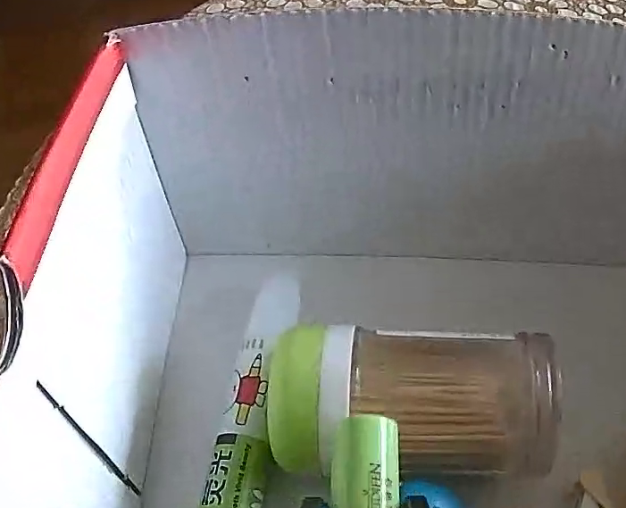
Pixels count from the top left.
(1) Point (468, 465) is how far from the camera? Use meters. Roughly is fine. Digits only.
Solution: 0.18
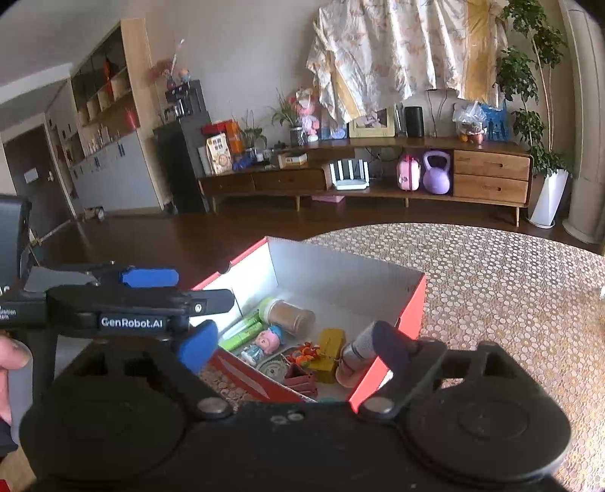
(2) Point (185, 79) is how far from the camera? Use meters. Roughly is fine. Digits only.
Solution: 2.05
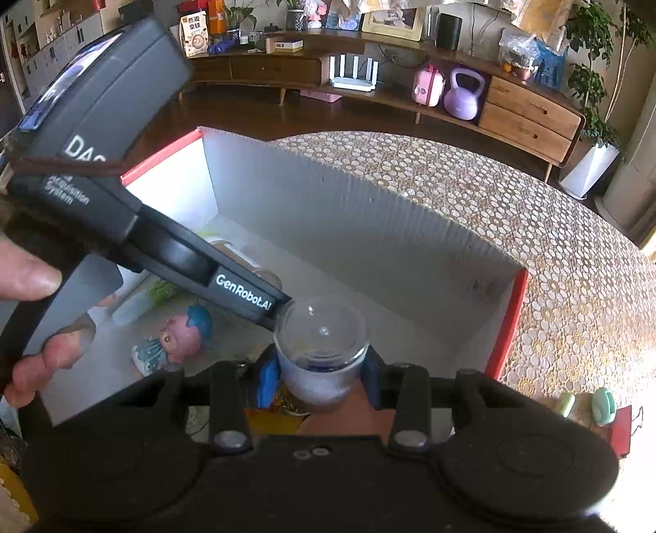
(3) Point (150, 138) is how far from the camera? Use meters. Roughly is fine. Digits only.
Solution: 1.46
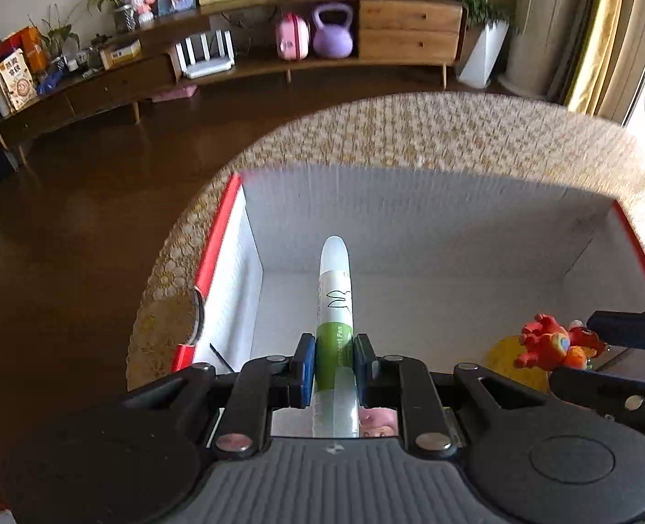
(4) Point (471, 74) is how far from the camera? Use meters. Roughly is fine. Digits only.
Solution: 1.48
